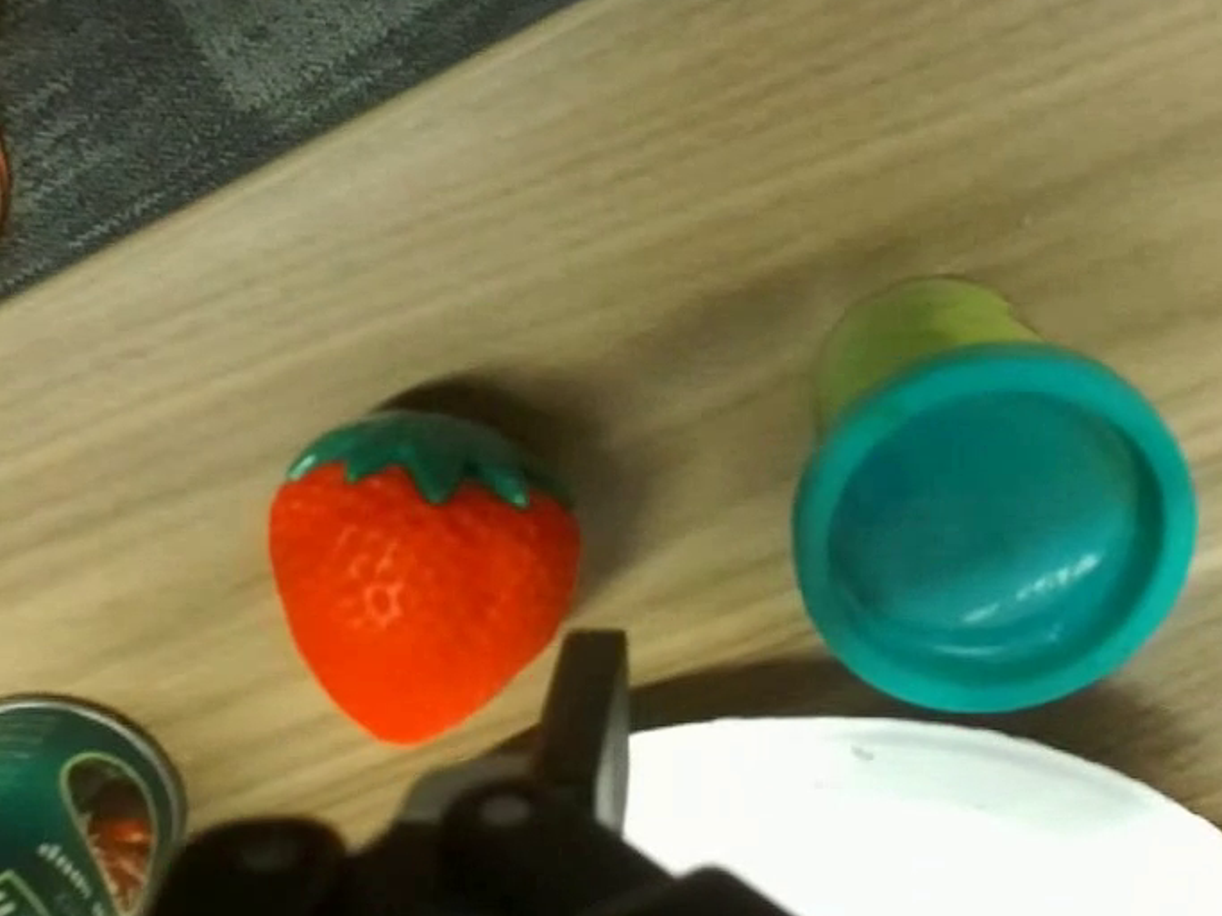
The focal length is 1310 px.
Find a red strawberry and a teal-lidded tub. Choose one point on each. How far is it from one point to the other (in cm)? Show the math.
Red strawberry: pixel (417, 605), depth: about 18.4 cm
Teal-lidded tub: pixel (992, 525), depth: about 17.1 cm
Gap across the image: about 7.9 cm
Depth gap = 18.4 - 17.1 = 1.3 cm
Straight-line distance = sqrt(gap across the image^2 + depth gap^2) = sqrt(7.9^2 + 1.3^2) = 8.0 cm
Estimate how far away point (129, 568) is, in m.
0.23
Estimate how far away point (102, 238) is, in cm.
128.3
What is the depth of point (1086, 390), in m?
0.16
